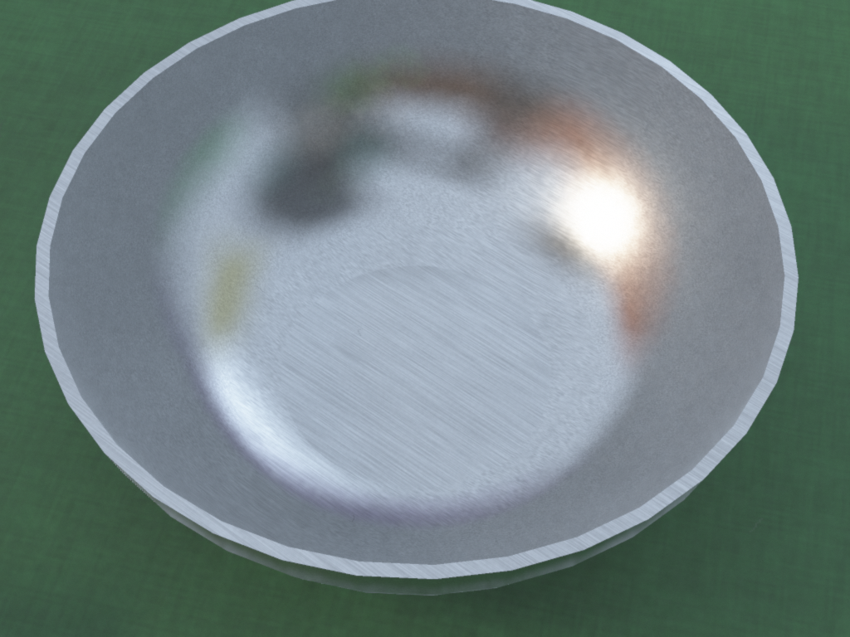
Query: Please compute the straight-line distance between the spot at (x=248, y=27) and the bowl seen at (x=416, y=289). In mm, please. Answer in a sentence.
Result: Taking depth into account, the spot at (x=248, y=27) and the bowl seen at (x=416, y=289) are 81 millimetres apart.
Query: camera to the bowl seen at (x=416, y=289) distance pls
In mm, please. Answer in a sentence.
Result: The distance from the camera to the bowl seen at (x=416, y=289) is 386 millimetres.
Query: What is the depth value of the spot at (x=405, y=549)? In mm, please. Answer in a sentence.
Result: Measured from the camera, the spot at (x=405, y=549) is 330 millimetres away.
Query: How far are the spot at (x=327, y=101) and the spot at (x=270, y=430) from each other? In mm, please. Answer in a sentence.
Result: From the spot at (x=327, y=101) to the spot at (x=270, y=430) it is 92 millimetres.
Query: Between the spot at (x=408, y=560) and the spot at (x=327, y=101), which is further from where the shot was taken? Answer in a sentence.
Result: Ranking the spot at (x=327, y=101) and the spot at (x=408, y=560) by depth, the farther comes out as the spot at (x=327, y=101).
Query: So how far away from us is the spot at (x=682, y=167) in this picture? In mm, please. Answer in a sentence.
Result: Along the camera's viewing axis, the spot at (x=682, y=167) is 365 millimetres out.
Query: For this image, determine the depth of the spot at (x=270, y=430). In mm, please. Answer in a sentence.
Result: The camera sees the spot at (x=270, y=430) at a depth of 358 millimetres.
